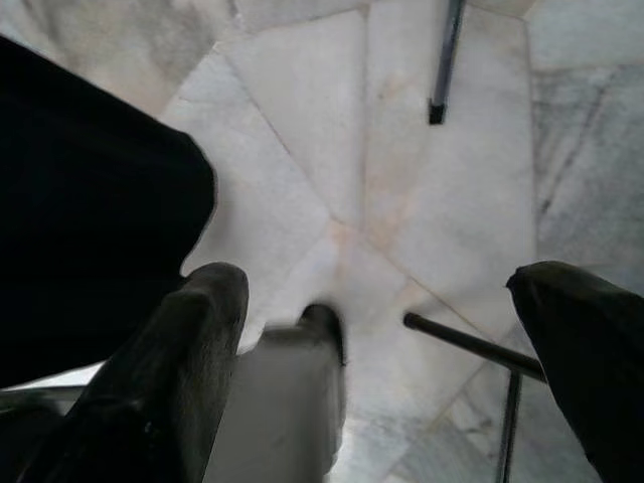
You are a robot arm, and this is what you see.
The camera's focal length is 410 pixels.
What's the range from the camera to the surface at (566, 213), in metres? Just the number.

0.599

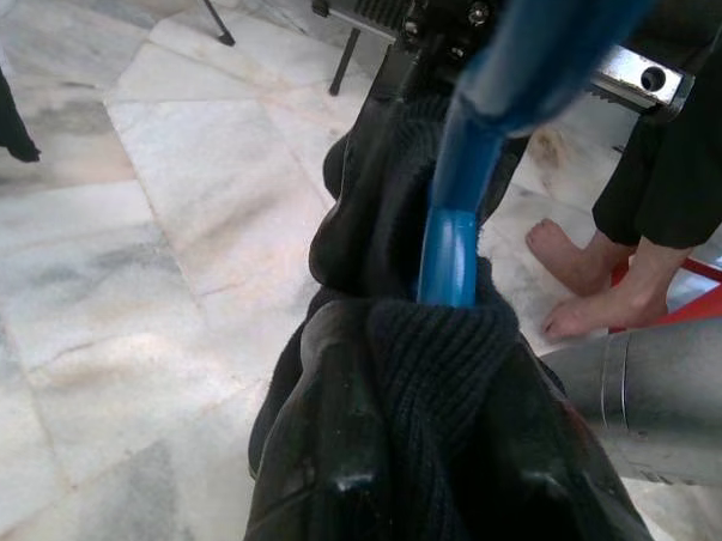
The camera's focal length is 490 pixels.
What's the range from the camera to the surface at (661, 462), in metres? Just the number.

0.276

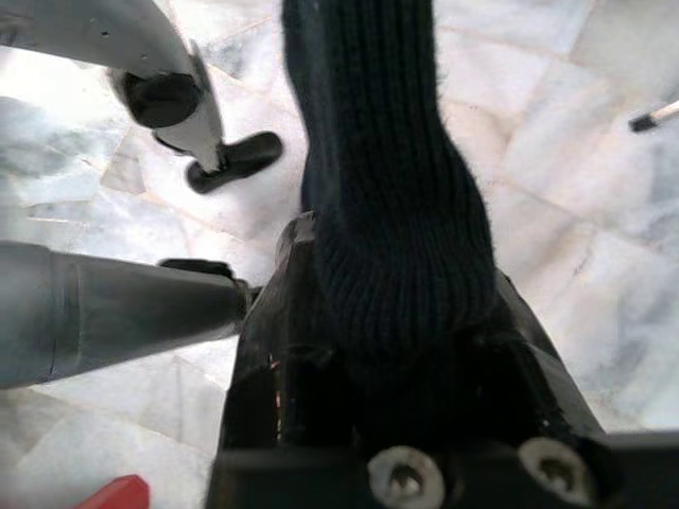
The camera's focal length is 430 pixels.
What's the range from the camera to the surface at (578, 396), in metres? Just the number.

0.064

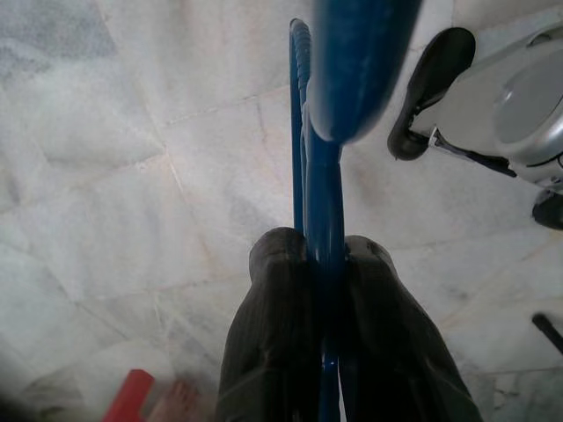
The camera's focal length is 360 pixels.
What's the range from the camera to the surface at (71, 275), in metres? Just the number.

0.818

